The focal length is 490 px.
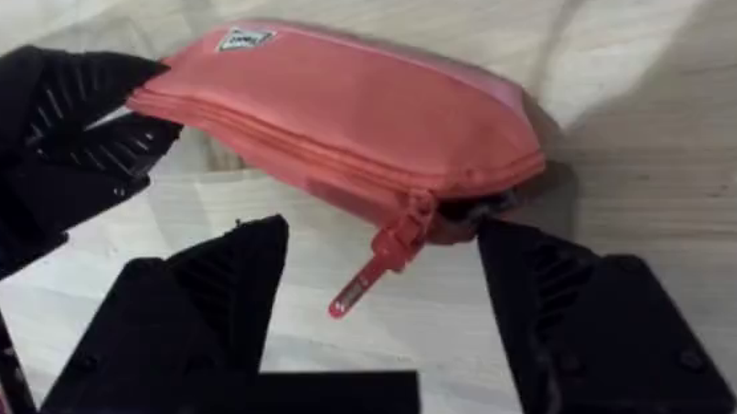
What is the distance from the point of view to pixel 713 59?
192 millimetres

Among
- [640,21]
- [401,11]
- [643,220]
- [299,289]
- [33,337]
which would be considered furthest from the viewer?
[33,337]

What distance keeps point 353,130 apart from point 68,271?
1.697ft

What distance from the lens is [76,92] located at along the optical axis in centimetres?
24.4

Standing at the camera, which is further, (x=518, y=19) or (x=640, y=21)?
(x=518, y=19)

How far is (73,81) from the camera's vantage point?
243mm

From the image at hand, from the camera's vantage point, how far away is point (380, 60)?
237 millimetres

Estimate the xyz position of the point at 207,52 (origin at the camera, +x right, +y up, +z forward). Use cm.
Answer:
(-8.9, 8.6, 26.8)

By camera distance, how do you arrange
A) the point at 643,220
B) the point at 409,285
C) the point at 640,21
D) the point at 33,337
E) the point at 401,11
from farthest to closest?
the point at 33,337, the point at 409,285, the point at 401,11, the point at 643,220, the point at 640,21

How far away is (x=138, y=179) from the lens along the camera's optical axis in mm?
268

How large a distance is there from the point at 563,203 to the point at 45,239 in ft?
0.872

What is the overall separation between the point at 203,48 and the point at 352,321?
204 millimetres

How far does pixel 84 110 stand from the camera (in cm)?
24.9

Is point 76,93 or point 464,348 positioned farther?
point 464,348

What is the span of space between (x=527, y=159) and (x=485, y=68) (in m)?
0.060

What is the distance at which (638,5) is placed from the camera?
200 mm

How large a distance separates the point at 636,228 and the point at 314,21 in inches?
8.27

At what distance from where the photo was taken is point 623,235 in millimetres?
232

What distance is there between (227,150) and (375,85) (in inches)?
7.07

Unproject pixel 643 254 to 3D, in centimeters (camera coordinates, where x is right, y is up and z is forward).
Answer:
(13.1, -2.2, 22.9)

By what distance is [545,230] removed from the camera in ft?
0.826

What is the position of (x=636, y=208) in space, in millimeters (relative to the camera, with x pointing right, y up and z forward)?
(126, -1, 225)

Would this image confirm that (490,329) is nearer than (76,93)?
No
